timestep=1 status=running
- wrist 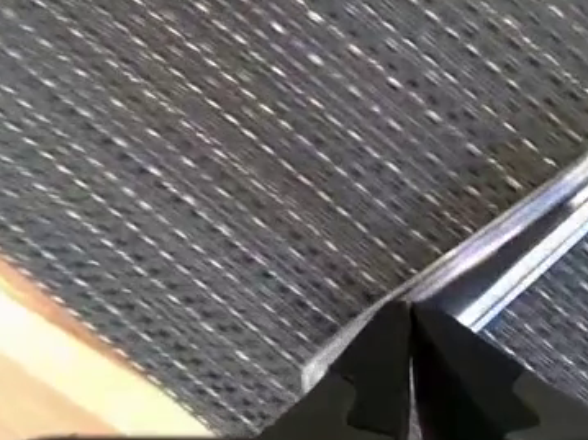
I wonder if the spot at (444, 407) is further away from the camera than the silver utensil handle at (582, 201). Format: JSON {"value": false}
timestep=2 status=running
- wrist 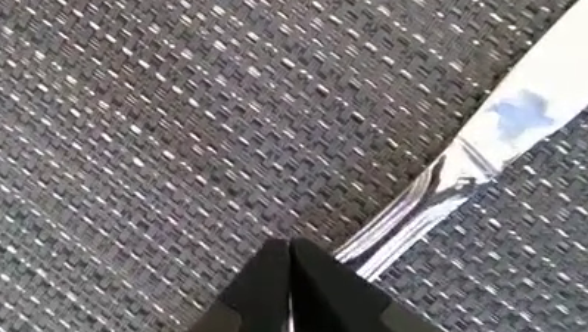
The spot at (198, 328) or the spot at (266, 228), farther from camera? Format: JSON {"value": "spot at (266, 228)"}
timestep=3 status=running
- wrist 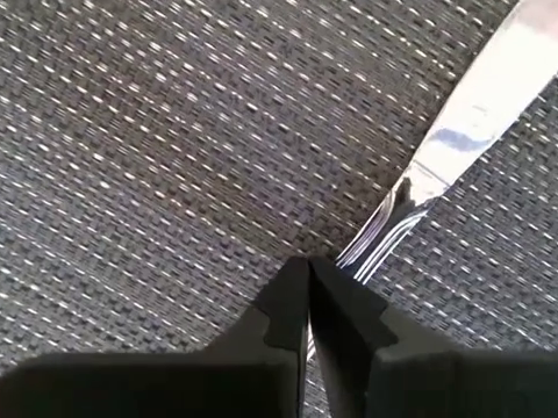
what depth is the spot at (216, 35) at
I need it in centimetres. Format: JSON {"value_cm": 10.3}
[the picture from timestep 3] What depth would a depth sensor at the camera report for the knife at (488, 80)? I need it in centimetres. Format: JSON {"value_cm": 10.3}
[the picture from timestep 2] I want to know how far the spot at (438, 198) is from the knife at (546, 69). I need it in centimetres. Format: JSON {"value_cm": 3.8}
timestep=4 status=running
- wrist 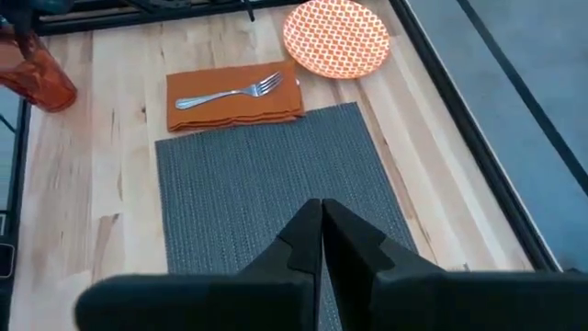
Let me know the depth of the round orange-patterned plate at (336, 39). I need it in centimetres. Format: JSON {"value_cm": 59.7}
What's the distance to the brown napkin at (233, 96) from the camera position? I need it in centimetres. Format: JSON {"value_cm": 52.5}
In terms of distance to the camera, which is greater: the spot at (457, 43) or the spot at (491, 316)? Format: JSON {"value": "spot at (457, 43)"}
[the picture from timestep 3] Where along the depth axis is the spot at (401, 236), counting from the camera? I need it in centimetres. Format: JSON {"value_cm": 11.3}
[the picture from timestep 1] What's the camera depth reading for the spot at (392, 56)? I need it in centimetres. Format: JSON {"value_cm": 10.7}
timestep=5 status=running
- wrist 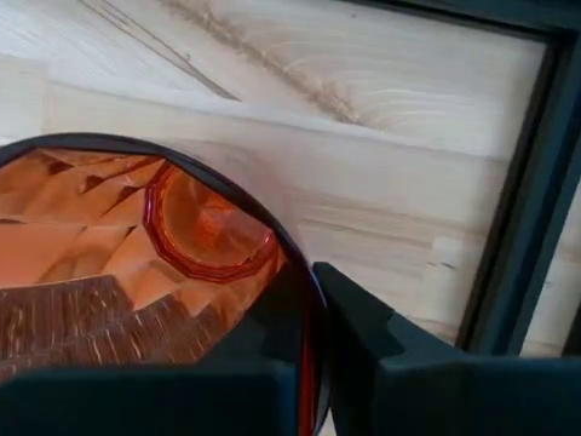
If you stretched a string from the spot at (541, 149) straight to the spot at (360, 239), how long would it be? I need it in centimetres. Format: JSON {"value_cm": 9.1}
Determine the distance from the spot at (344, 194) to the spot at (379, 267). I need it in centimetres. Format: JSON {"value_cm": 4.2}
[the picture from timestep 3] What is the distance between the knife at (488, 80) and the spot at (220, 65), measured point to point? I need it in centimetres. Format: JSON {"value_cm": 7.4}
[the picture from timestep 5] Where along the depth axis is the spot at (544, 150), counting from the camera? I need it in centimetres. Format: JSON {"value_cm": 18.2}
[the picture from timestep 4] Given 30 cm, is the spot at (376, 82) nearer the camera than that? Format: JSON {"value": false}
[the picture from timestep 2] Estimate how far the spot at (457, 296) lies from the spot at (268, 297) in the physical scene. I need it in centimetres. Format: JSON {"value_cm": 6.7}
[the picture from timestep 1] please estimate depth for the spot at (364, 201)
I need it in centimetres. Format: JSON {"value_cm": 11.4}
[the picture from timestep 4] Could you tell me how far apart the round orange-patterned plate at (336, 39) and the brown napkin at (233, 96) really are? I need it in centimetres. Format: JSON {"value_cm": 24.3}
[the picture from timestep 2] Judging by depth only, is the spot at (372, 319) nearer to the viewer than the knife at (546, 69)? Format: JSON {"value": true}
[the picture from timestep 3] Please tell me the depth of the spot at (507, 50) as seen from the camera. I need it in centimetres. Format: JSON {"value_cm": 10.1}
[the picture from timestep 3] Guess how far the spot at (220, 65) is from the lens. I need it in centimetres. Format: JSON {"value_cm": 10.5}
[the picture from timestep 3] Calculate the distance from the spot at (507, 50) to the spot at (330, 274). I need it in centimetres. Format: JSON {"value_cm": 7.7}
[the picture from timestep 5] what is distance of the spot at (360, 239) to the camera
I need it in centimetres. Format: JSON {"value_cm": 20.3}
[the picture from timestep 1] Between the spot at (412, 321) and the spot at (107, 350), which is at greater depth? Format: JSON {"value": "spot at (107, 350)"}
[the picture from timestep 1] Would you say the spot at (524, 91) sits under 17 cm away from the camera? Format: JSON {"value": true}
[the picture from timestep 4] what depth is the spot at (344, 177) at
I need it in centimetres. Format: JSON {"value_cm": 48.6}
